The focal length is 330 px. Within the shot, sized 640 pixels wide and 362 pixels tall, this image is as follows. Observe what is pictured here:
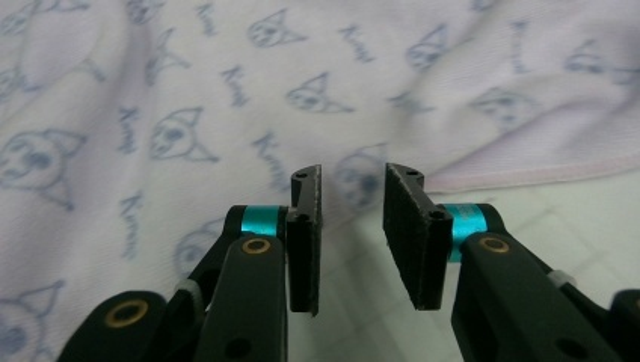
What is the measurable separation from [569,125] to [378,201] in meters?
0.082

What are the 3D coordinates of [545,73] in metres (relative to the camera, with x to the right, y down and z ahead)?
(0.098, -0.047, 0.141)

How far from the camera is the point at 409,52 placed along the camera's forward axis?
6.09 inches

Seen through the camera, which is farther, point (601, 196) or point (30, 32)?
point (30, 32)

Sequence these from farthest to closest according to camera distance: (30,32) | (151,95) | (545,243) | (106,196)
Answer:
(30,32) > (151,95) > (106,196) > (545,243)

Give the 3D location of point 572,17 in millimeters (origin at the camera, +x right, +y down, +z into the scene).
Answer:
(120, -77, 154)

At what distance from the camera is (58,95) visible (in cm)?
15.2

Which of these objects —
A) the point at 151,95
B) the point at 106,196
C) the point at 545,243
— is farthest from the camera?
the point at 151,95

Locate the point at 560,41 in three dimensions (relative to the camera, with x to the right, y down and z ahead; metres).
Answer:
(0.110, -0.064, 0.149)

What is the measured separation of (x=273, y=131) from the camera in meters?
0.141

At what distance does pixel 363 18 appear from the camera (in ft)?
0.545

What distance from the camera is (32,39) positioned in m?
0.177

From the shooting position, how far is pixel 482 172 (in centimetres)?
12.4

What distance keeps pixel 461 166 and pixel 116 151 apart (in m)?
0.144

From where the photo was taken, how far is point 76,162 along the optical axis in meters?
0.138

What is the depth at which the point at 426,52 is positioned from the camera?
0.505 feet

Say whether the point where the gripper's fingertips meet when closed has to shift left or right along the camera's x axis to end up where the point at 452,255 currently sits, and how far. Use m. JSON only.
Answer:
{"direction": "right", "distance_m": 0.022}

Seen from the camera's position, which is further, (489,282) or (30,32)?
(30,32)

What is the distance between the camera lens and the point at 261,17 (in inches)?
6.78

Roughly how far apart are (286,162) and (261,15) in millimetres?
90

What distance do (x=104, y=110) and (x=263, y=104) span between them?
0.075m

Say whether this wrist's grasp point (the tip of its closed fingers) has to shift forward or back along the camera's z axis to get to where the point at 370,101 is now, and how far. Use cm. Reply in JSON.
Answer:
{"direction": "forward", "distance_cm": 3.0}

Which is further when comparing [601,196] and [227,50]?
[227,50]

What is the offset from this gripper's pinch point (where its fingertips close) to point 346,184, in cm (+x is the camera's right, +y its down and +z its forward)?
(0.1, -0.5, 1.4)

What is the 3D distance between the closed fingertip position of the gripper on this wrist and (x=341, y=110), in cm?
4.7

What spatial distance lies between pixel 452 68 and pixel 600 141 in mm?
63

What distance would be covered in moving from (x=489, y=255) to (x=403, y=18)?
5.32 inches
